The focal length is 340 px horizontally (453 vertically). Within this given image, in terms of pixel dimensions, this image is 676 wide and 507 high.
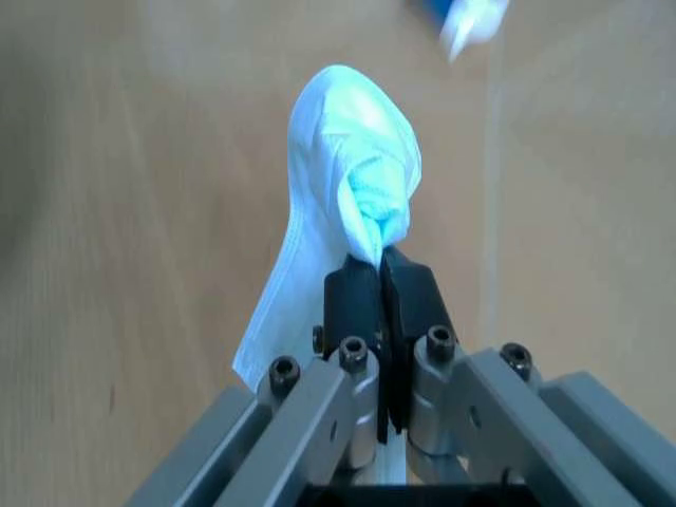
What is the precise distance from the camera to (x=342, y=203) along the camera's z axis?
0.407ft

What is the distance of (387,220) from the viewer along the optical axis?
5.11 inches

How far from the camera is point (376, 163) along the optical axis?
0.130 m

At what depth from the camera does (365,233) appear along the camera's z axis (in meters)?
0.123

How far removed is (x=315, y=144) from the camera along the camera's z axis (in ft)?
0.445

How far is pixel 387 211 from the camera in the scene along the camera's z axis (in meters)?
0.129
